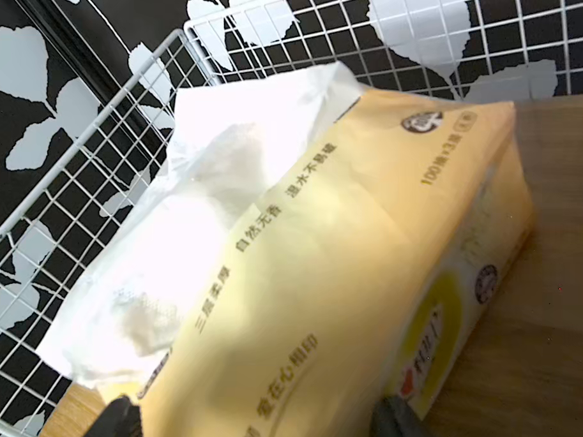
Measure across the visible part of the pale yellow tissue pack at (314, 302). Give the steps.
Actual size ≈ 6.4 cm
Opposite edges: (224, 250), (444, 379)
Size in the image = √((444 - 224)² + (379 - 250)²) = 255 px
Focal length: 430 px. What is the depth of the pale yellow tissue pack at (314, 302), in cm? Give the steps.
Distance = focal length × actual size / size in the image = 430 × 6.4 / 255 = 10.8 cm
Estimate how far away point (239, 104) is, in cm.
17.2
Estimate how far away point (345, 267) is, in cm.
9.8
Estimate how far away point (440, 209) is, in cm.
10.2
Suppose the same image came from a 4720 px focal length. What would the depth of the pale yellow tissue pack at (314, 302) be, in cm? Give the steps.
Distance = focal length × actual size / size in the image = 4720 × 6.4 / 255 = 118.5 cm
